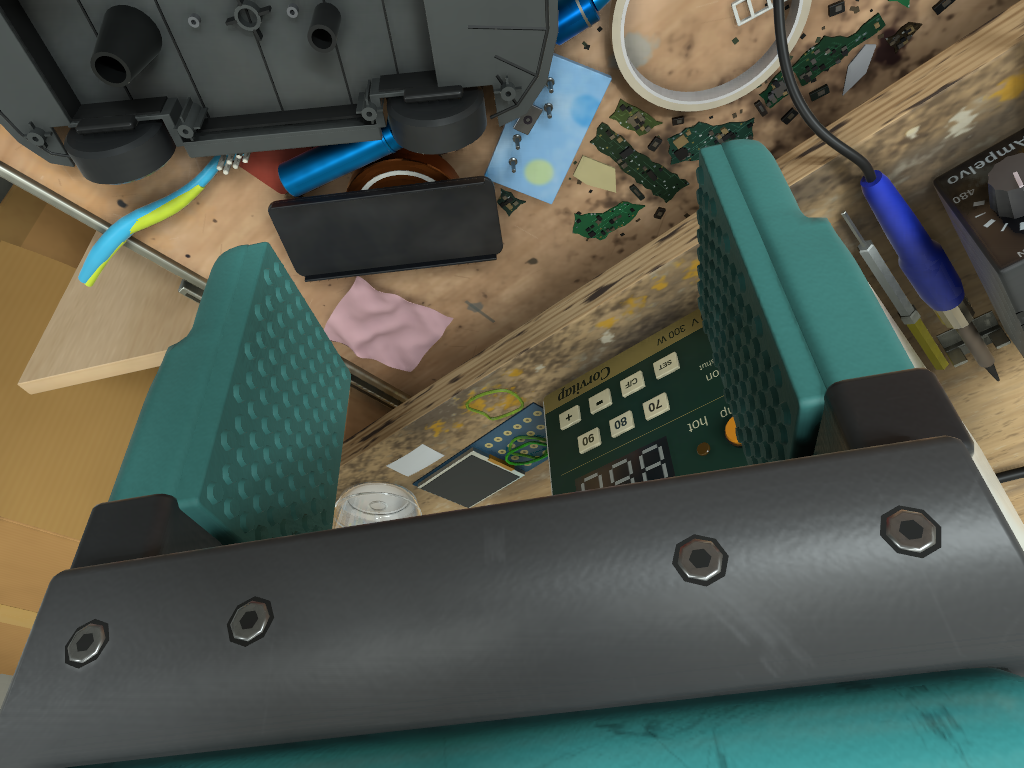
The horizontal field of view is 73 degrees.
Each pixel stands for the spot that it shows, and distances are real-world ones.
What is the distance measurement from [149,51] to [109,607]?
10.29 inches

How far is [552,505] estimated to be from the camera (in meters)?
0.068

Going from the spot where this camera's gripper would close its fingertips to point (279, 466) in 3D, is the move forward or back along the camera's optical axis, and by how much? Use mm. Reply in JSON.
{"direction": "back", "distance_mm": 20}

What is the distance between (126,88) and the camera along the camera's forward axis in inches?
11.25

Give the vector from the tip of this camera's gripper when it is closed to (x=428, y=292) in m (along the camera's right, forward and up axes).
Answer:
(-0.045, 0.265, 0.032)

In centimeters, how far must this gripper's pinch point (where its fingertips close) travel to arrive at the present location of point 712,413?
16.0

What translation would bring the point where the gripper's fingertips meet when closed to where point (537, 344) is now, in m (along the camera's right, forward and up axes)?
(0.014, 0.185, -0.002)

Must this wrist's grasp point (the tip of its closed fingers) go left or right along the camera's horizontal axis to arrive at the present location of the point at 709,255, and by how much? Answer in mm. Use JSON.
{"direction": "right", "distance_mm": 35}

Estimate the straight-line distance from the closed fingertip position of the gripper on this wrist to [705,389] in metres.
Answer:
0.165

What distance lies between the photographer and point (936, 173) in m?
0.252

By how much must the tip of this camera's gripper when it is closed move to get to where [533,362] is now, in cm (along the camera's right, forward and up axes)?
(1.2, 19.4, -1.0)

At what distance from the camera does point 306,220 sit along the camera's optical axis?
33.3 cm

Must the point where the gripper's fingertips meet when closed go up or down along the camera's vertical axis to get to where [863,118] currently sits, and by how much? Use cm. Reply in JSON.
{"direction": "up", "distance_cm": 7.3}

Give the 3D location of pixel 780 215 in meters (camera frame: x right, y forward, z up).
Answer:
(0.037, 0.096, 0.023)

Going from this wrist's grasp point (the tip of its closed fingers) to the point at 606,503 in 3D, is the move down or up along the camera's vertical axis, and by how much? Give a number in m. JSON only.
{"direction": "down", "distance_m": 0.032}

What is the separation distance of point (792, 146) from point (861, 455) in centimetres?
31.0

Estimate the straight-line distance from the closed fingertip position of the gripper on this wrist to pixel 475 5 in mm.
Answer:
173

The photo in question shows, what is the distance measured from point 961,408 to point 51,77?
45.1 cm

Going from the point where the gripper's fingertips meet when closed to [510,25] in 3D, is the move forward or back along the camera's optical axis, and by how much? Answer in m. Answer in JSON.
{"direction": "forward", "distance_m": 0.131}

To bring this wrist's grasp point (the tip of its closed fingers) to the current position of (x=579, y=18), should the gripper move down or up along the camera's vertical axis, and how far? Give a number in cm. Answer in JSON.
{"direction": "up", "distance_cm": 12.1}
